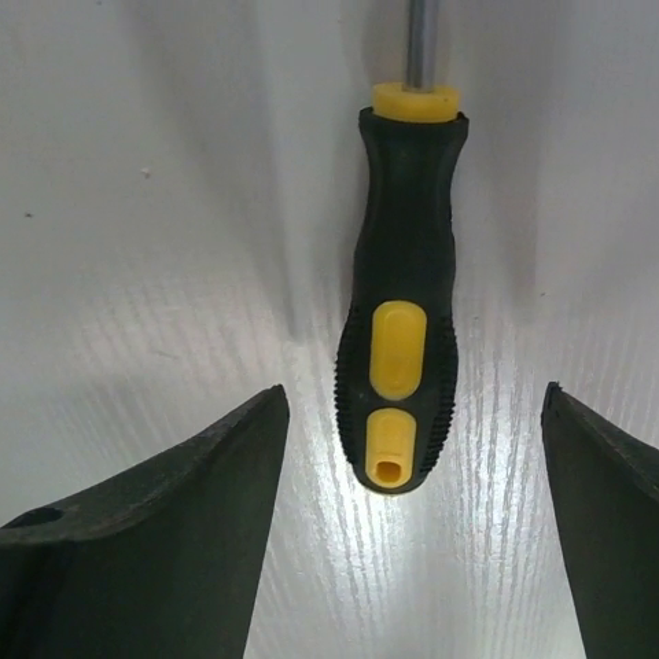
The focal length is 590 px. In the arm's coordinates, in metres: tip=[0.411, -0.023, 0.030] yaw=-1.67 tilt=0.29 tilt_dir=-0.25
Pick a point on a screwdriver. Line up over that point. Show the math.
Screwdriver: pixel (398, 357)
Going straight down, the gripper lands at: (413, 396)
Offset right in the picture ≈ -0.004 m
Offset up in the picture ≈ 0.018 m
Picture right, in the arm's axes = (cos(yaw), sin(yaw)) = (cos(-1.67), sin(-1.67)) = (-0.099, -0.995)
Picture up, in the arm's axes = (-sin(yaw), cos(yaw)) = (0.995, -0.099)
Move = offset right × picture right + offset up × picture up = -0.004 × (-0.099, -0.995) + 0.018 × (0.995, -0.099) = (0.018, 0.002) m
New position = tip + move = (0.411, -0.023) + (0.018, 0.002) = (0.429, -0.021) m
Length of the move = √(0.018² + 0.002²) = 0.018 m
Lined up before moving (within 0.02 m)? 0.018 < 0.02, so yes
